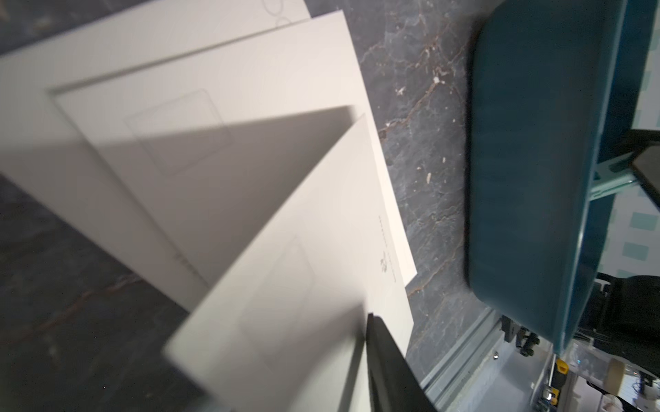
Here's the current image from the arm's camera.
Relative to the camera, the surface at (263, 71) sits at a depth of 7.8 cm.
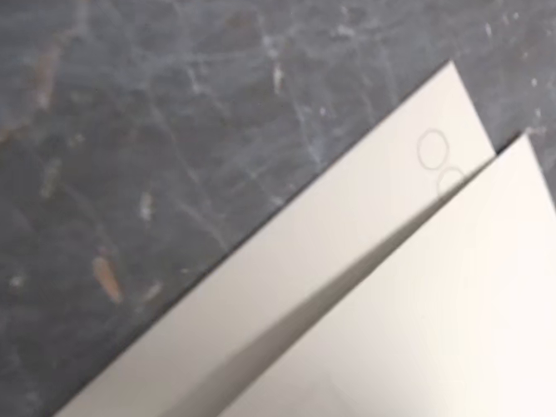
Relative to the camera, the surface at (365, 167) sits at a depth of 10.3 cm.
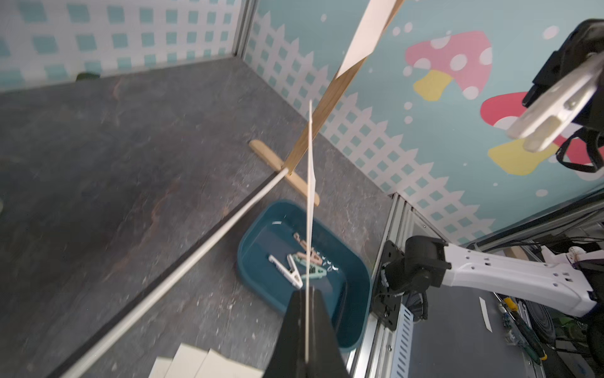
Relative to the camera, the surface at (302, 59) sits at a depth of 67.8 cm.
